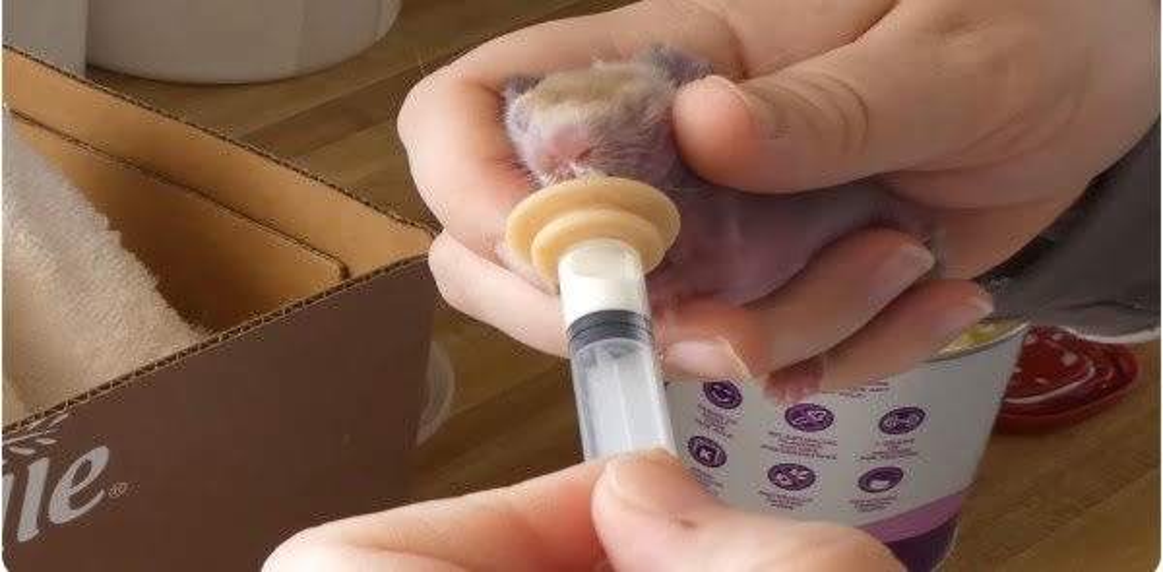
Q1. Confirm or deny: the newborn animal is wider than 2 centimeters. Yes or no?
A1. yes

Q2. I'd like to know the width of the syringe.
A2. 1.6 centimeters

